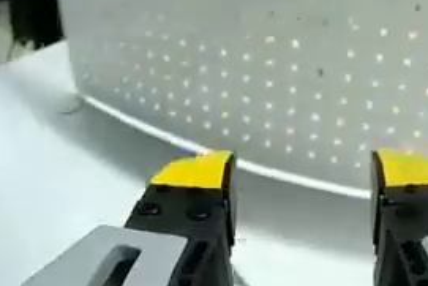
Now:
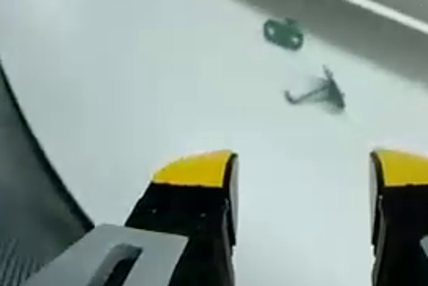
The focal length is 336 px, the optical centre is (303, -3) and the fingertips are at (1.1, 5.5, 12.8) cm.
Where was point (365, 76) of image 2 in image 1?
[274, 253]
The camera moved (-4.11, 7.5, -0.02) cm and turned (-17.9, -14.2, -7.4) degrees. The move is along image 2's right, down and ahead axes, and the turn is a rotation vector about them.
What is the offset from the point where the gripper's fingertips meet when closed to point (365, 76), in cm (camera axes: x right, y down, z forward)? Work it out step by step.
Same point in image 1: (274, 253)
Lens distortion: too large to triangulate
Depth ≈ 30.7 cm
Right of the camera ≈ 5.9 cm
Down from the camera ≈ 7.5 cm
From the fingertips = (right, down, depth) - fingertips = (5.9, 7.5, 30.7) - (1.1, 5.5, 12.8) = (4.8, 2.0, 17.9) cm
Would the fingertips close on that exact spot? no
